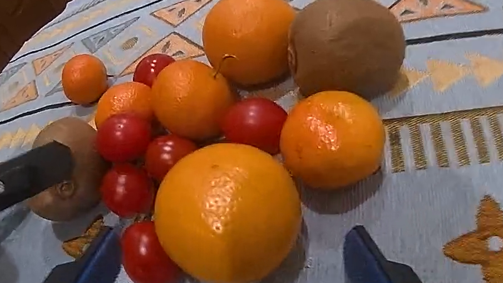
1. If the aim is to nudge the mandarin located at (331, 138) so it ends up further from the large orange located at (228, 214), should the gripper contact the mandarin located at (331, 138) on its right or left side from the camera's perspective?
Left
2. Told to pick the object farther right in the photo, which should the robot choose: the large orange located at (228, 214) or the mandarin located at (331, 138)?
The mandarin
